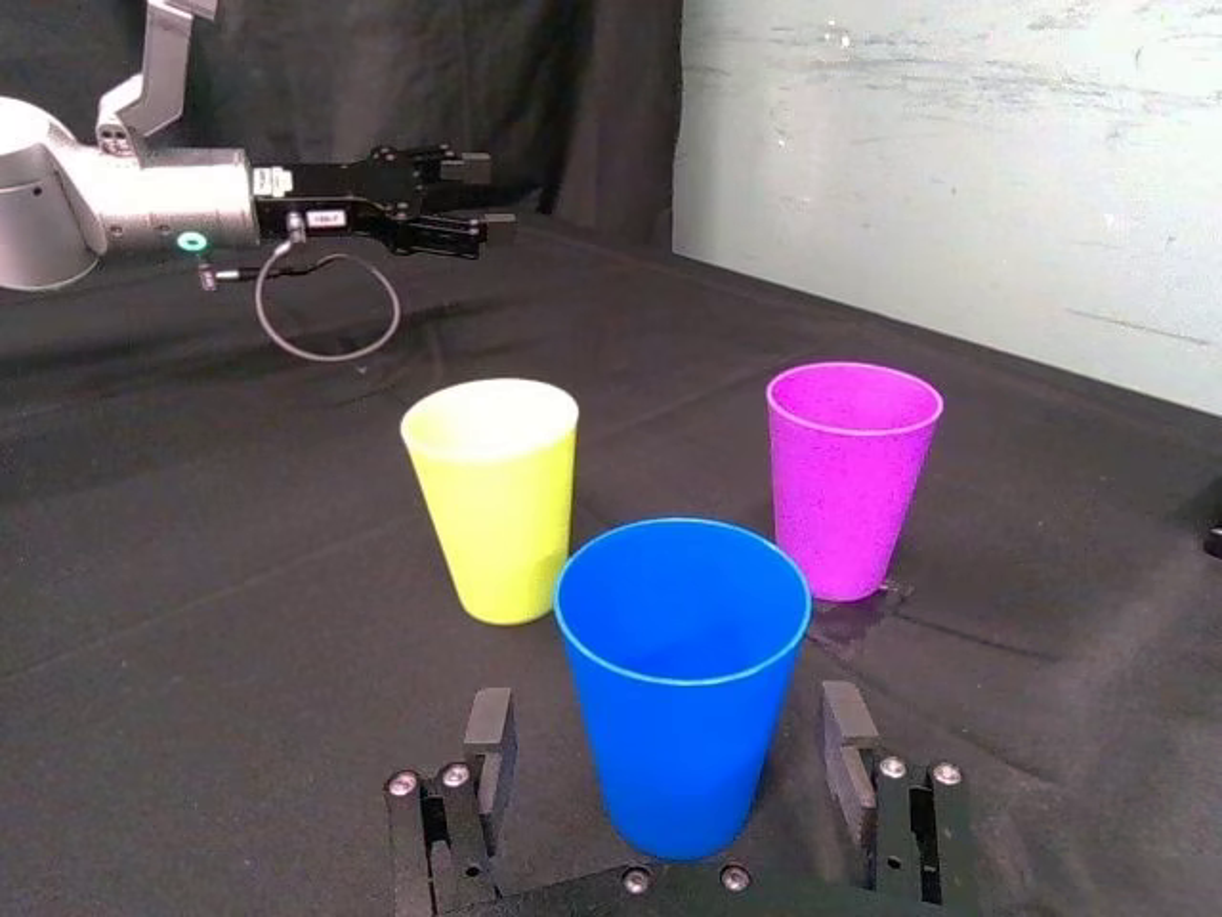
Does the purple cup at 850,497 fit in 10 centimetres of space side to side? Yes.
3.1 centimetres wide hole, the yellow-green cup at 461,438 pass or not No.
The yellow-green cup at 461,438 or the blue cup at 680,612, which one's closer? The blue cup.
